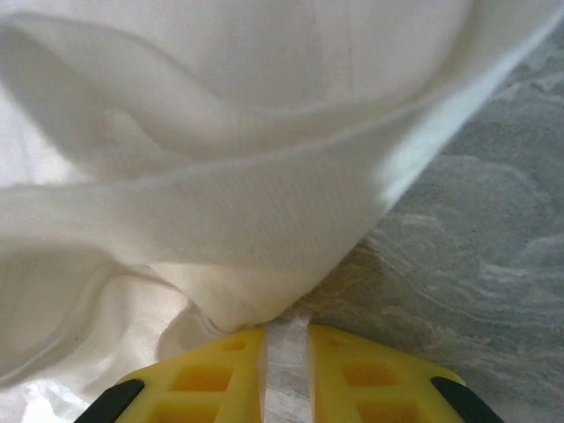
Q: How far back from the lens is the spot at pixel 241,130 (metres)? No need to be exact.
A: approx. 0.06 metres
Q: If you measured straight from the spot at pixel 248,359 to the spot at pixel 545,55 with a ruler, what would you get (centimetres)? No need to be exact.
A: approx. 7 centimetres
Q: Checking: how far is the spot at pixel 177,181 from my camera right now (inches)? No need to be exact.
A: approx. 3 inches
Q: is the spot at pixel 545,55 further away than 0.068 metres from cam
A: no
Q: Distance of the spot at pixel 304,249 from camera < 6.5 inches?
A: yes
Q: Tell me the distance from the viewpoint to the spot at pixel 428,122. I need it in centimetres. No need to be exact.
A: approx. 5 centimetres
